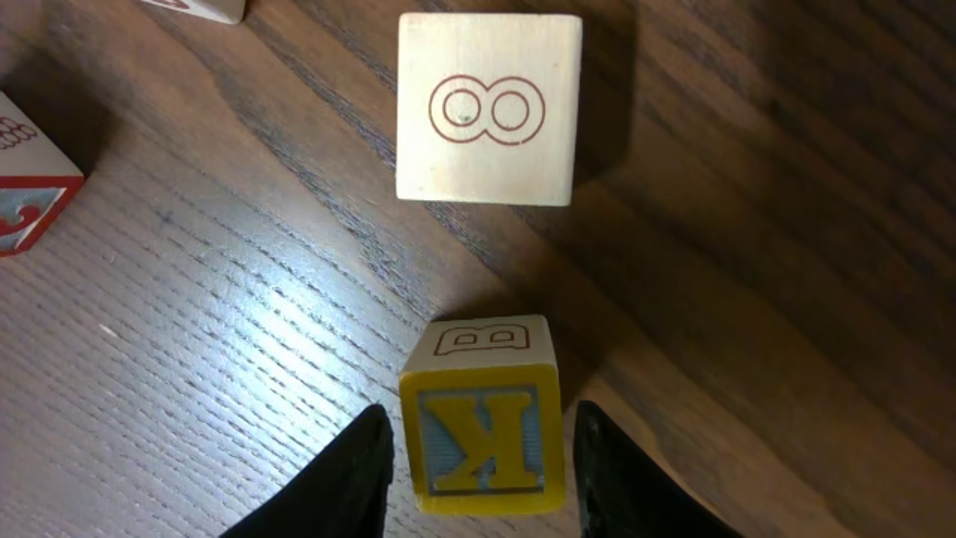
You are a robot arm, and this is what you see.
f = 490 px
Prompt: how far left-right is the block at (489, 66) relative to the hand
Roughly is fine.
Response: right by 3mm

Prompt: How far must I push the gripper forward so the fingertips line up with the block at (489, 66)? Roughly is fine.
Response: about 12mm

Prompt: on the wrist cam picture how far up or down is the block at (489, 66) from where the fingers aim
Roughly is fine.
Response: up by 68mm

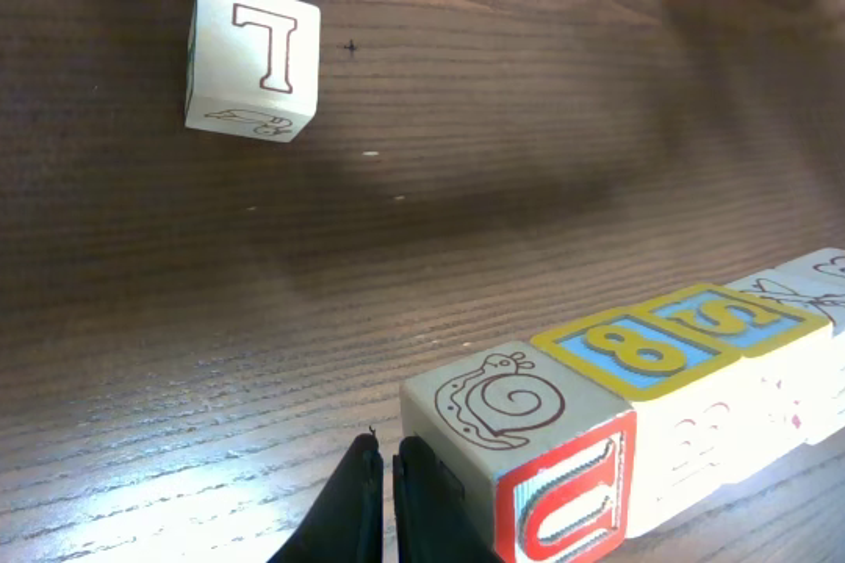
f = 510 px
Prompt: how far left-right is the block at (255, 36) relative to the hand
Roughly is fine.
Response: left by 32mm

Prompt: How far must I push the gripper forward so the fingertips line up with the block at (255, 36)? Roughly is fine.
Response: about 68mm

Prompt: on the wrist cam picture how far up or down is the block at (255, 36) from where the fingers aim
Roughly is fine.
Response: up by 72mm

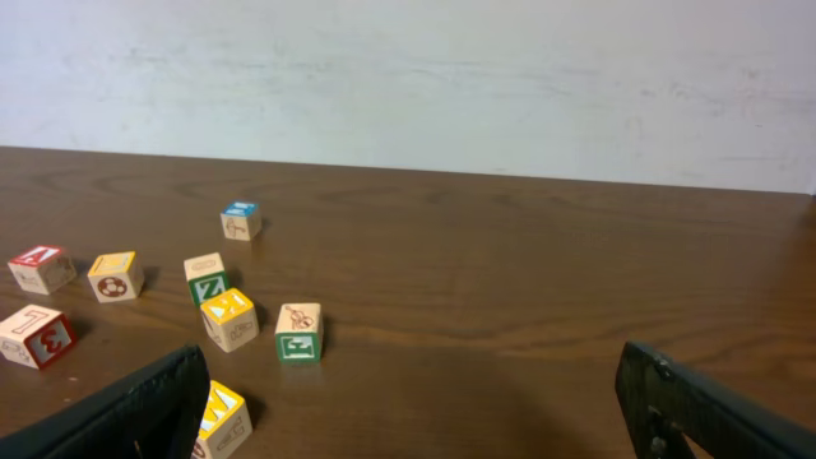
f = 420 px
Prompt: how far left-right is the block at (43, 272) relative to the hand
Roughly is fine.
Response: left by 305mm

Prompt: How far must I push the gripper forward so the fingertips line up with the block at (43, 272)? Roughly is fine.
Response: about 224mm

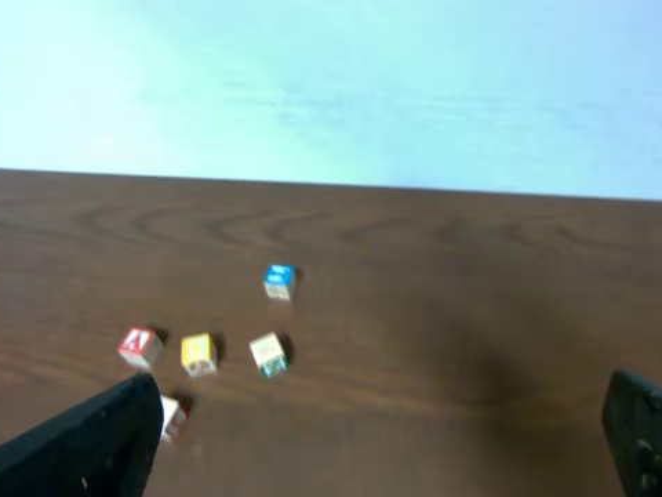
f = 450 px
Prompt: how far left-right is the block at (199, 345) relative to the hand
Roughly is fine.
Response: left by 195mm

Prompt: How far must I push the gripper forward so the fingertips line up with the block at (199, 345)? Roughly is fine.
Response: about 328mm

